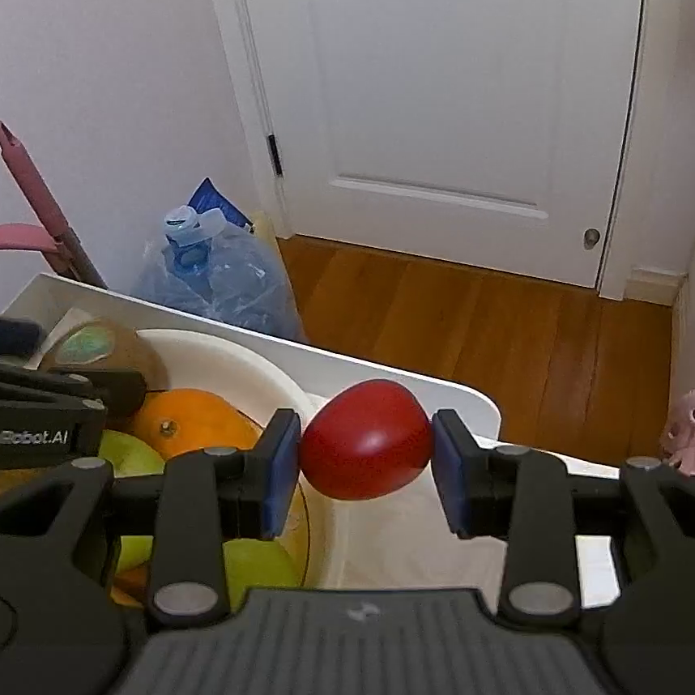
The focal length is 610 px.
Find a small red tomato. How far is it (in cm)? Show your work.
Position in the image: (368, 442)
Edges: (309, 481), (421, 407)
Apparent size = √((421 - 309)² + (481 - 407)²) = 134 px
Real size ≈ 3.0 cm
Depth = focal length × real size / apparent size = 610 × 3.0 / 134 = 13.7 cm
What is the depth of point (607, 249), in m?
1.22
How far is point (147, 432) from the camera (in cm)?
22.8
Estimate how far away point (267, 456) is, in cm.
10.6
